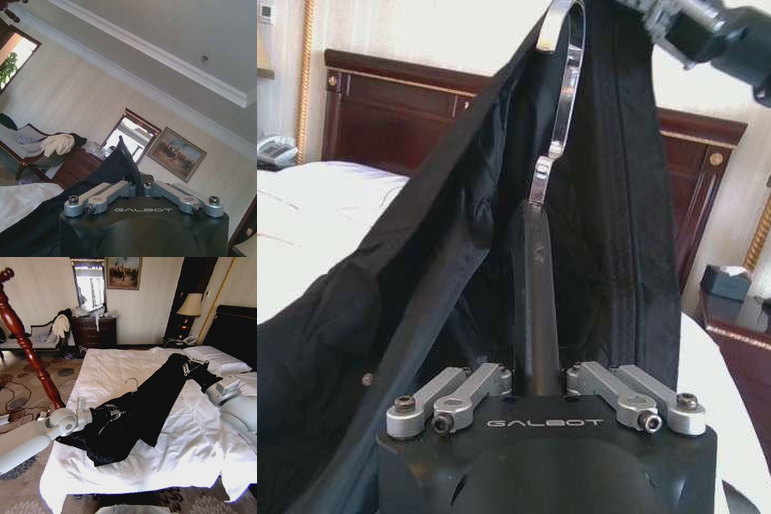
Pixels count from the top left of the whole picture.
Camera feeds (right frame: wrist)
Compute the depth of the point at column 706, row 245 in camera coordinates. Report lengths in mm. About 1712 mm.
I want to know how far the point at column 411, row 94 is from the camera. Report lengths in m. Roughly 2.007 m.
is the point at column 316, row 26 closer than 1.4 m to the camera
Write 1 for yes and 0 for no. 0
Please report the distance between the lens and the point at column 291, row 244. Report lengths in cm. Depth: 102.0 cm.
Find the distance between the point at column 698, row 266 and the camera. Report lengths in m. Its depth is about 1.726 m.
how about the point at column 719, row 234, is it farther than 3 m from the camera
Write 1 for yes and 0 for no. 0
